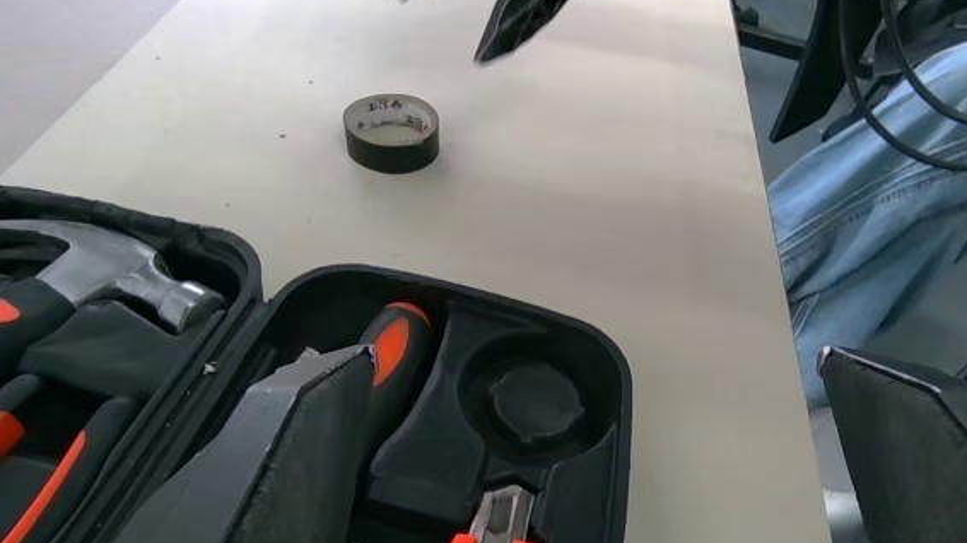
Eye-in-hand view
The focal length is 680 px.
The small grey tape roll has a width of 4.8 cm.
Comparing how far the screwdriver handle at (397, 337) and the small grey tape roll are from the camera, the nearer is the screwdriver handle.
